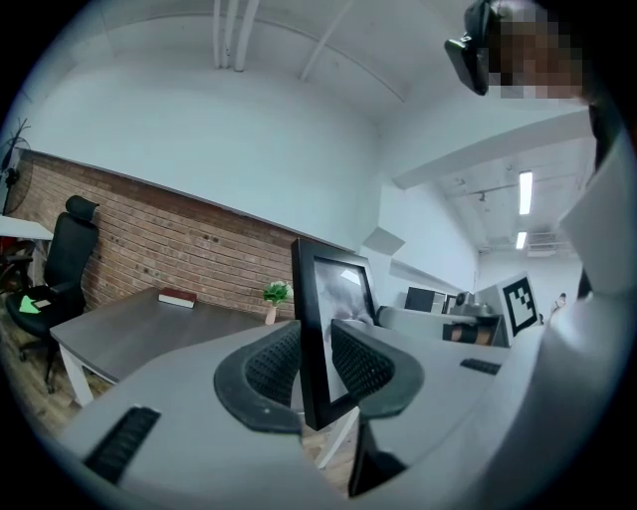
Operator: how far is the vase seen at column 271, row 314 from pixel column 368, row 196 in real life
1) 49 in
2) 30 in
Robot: 1
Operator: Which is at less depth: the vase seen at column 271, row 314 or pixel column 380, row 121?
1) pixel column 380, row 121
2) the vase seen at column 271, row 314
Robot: 2
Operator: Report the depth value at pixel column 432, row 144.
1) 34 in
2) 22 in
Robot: 1
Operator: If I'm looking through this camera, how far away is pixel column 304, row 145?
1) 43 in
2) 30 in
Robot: 1
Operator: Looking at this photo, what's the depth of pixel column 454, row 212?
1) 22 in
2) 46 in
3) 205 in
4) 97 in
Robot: 4
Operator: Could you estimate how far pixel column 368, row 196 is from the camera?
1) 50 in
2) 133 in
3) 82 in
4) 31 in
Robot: 1
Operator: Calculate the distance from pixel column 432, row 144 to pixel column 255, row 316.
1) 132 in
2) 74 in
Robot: 2
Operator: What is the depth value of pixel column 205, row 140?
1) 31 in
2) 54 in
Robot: 1
